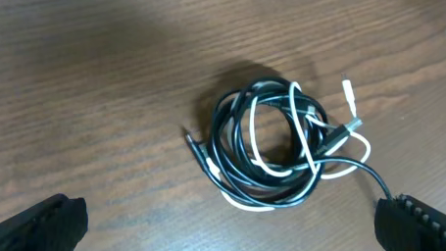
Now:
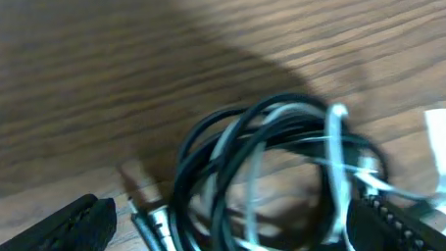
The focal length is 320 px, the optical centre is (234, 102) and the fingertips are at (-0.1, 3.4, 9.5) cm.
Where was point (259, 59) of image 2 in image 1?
[251, 62]
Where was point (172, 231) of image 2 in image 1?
[212, 154]
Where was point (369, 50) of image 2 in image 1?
[317, 55]
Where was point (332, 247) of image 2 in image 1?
[300, 159]
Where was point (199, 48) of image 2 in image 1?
[216, 57]
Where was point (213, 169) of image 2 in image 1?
[231, 115]
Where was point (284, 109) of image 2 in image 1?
[264, 84]
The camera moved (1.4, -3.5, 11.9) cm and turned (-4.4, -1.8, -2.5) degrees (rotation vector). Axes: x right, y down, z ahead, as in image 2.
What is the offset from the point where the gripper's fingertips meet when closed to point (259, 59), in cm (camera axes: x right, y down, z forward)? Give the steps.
Match in image 1: (251, 62)
Lens distortion: small
Without the rotation = (251, 62) rotated by (4.4, 1.8, 2.5) degrees = (264, 38)
Shift in y = 38 − 59 = -21 px
Pixels from centre = 38 − 102 = -64 px
Depth = (focal length × move down − pixels from centre × move ahead) ÷ shift = (320 × (-3.5) − (-64) × 11.9) ÷ (-21) = (-1120 − (-761.6)) ÷ (-21) = -358.4 ÷ (-21) = 17.1 cm
Right of the camera = (x − centre x) × depth ÷ focal length = (259 − 234) × 17.1 ÷ 320 = 1.3 cm
Down from the camera = (y − centre y) × depth ÷ focal length = (59 − 102) × 17.1 ÷ 320 = -2.3 cm
Offset = (right, down, depth) − fingertips = (1.3, -2.3, 17.1) − (-0.1, 3.4, 9.5) = (1.4, -5.7, 7.6) cm
Would closing now pinch that exact spot? no
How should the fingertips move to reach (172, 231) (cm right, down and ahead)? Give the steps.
Match in image 1: (212, 154)
Lens distortion: small
Without the rotation = (212, 154) rotated by (4.4, 1.8, 2.5) degrees = (221, 128)
Shift in y = 128 − 231 = -103 px
Pixels from centre = 128 − 102 = 26 px
Depth = (focal length × move down − pixels from centre × move ahead) ÷ shift = (320 × (-3.5) − 26 × 11.9) ÷ (-103) = (-1120 − 309.4) ÷ (-103) = -1429.4 ÷ (-103) = 13.9 cm
Right of the camera = (x − centre x) × depth ÷ focal length = (172 − 234) × 13.9 ÷ 320 = -2.7 cm
Down from the camera = (y − centre y) × depth ÷ focal length = (231 − 102) × 13.9 ÷ 320 = 5.6 cm
Offset = (right, down, depth) − fingertips = (-2.7, 5.6, 13.9) − (-0.1, 3.4, 9.5) = (-2.6, 2.2, 4.4) cm
Would closing now pinch that exact spot? no
